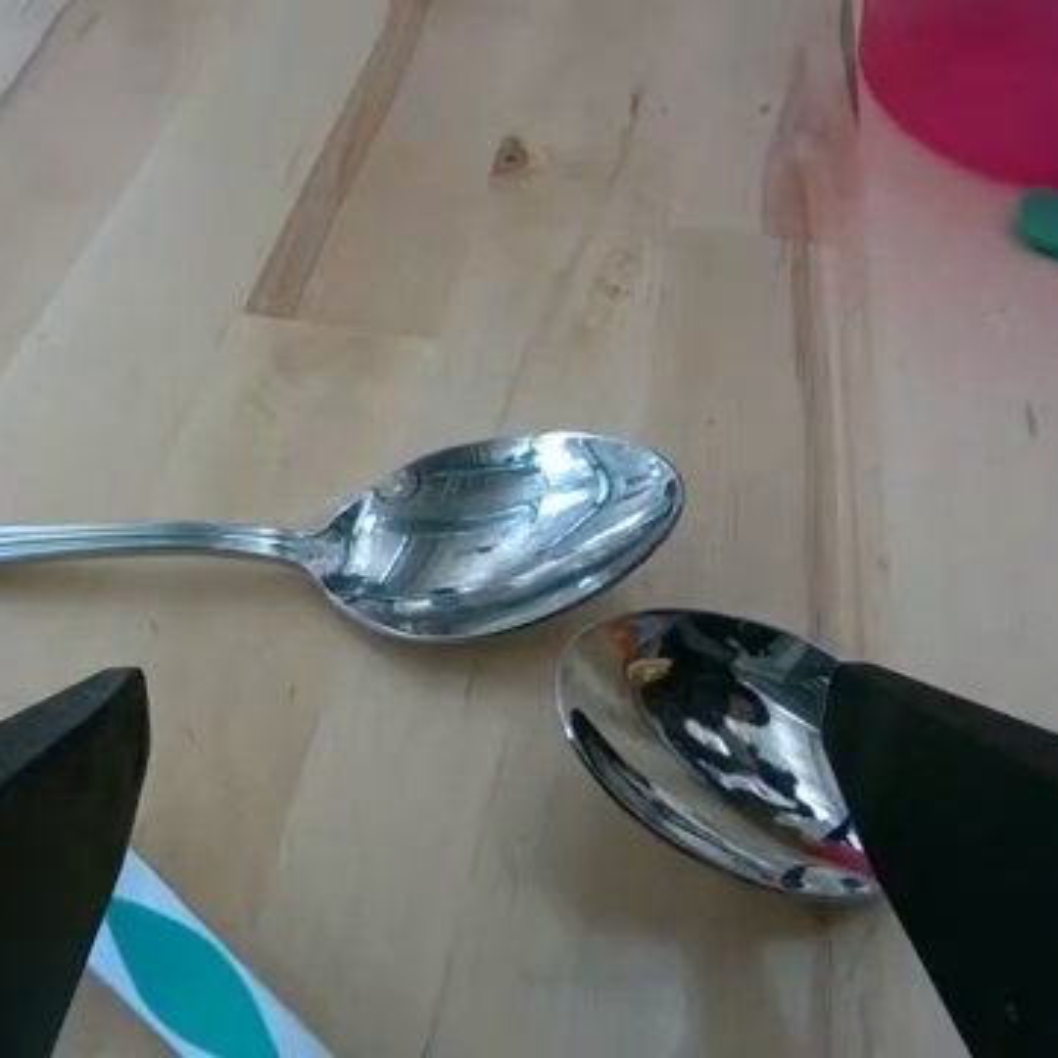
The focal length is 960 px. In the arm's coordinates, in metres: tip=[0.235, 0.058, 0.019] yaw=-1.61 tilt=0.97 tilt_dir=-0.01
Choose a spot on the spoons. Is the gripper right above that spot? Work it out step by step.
Spoons: at (703, 771)
Spot straight below the gripper: (483, 817)
Gap right in the picture ≈ 0.030 m
Gap up in the picture ≈ 0.000 m
Picture right, in the arm's axes = (cos(yaw), sin(yaw)) = (cos(-1.61), sin(-1.61)) = (-0.039, -0.999)
Picture up, in the arm's axes = (-sin(yaw), cos(yaw)) = (0.999, -0.039)
Move = gap right * picture right + gap up * picture up = 0.030 * (-0.039, -0.999) + 0.000 * (0.999, -0.039) = (-0.001, -0.030) m
Goal = tip + move = (0.235, 0.058) + (-0.001, -0.030) = (0.234, 0.028) m
Length of the move = sqrt((-0.001)^2 + (-0.030)^2) = 0.030 m
Lined up (within 0.02 m)? 0.030 >= 0.02, so no
